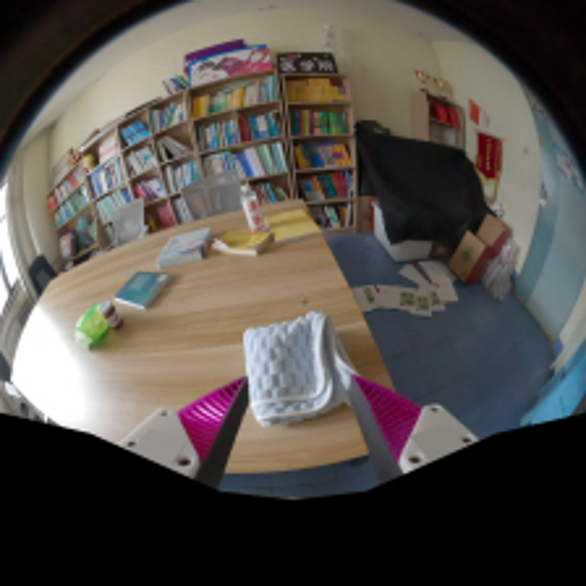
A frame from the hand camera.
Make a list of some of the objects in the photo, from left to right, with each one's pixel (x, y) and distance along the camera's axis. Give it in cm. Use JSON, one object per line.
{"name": "gray chair", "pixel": [129, 226], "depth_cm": 181.8}
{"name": "teal book", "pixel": [142, 289], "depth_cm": 71.3}
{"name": "wooden bookshelf", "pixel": [184, 132], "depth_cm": 153.8}
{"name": "light blue book", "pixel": [192, 247], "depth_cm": 83.5}
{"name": "yellow book", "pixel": [234, 241], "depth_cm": 85.7}
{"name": "white bottle", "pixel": [249, 202], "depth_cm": 82.7}
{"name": "yellow book", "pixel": [286, 226], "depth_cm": 91.7}
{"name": "wooden bookshelf", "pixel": [320, 100], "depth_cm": 147.1}
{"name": "black cloth cover", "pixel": [422, 189], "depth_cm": 155.7}
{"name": "cardboard box", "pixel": [469, 257], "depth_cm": 140.7}

